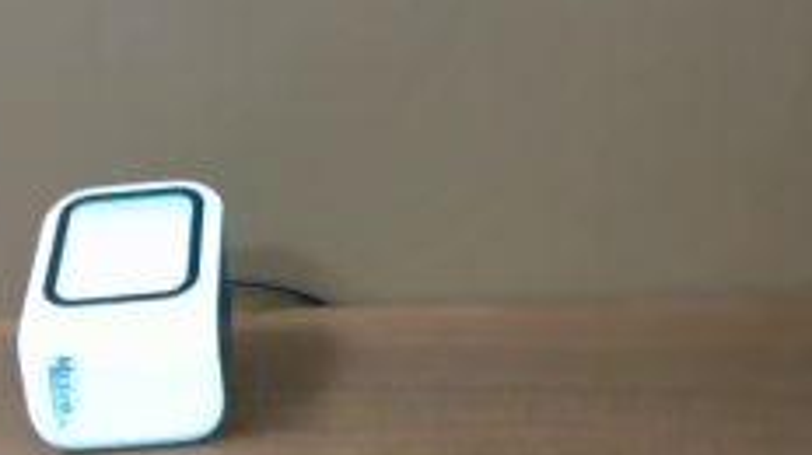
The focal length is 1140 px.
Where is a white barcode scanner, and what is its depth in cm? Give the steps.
Location: (124, 320)
Edges: (22, 316), (225, 316)
Span in the image = 225 - 22 = 203 px
Real span ≈ 9.3 cm
Depth = focal length · real span / span in the image = 1140 · 9.3 / 203 = 52.2 cm
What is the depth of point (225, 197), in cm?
62.5
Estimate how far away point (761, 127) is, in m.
0.580
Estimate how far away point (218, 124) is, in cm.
60.7
